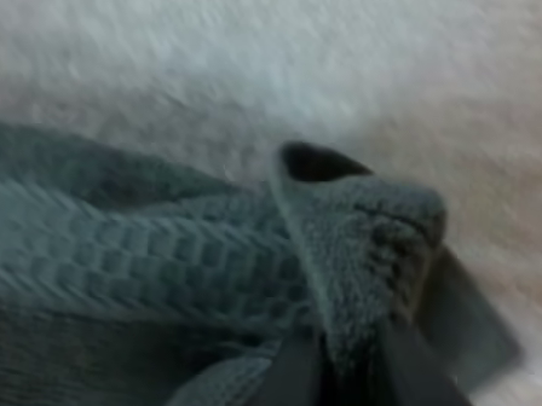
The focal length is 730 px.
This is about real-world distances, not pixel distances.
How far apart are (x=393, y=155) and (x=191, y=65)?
95 millimetres

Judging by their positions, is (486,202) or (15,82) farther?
(15,82)

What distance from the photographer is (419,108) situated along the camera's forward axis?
0.282 meters

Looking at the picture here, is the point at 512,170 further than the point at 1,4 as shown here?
No

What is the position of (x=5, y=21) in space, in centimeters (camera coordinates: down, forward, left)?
(-8.3, 34.7, 12.1)

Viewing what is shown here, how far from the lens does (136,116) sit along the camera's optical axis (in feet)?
1.059

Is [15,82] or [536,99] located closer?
[536,99]

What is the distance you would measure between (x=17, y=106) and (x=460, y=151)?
19.9 centimetres

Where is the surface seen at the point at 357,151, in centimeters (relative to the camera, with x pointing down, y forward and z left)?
(-2.0, 29.0, -3.4)

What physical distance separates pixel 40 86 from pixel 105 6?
0.154 feet

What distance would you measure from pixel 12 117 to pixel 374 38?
16.9cm

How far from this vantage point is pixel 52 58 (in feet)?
1.108

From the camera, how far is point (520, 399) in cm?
26.9

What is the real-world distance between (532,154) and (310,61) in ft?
0.310

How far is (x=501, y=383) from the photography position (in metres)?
0.275

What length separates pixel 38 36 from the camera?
0.341 meters

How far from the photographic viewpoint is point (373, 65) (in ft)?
0.947

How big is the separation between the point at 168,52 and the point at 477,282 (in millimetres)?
160

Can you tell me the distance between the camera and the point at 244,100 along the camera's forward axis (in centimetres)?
30.6

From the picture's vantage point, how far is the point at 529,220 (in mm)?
268

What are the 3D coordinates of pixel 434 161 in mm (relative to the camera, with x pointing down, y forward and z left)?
(-16, 280, -63)
